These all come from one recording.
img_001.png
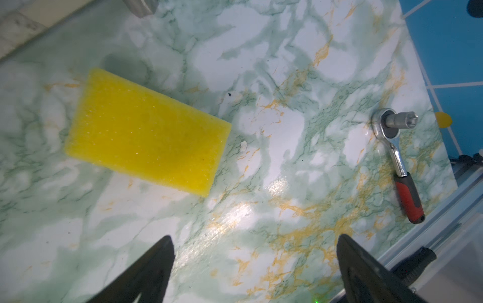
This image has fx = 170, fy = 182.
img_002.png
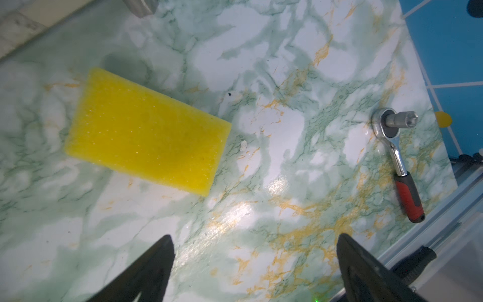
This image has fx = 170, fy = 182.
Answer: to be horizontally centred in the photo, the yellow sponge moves right.
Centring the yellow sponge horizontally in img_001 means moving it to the right.
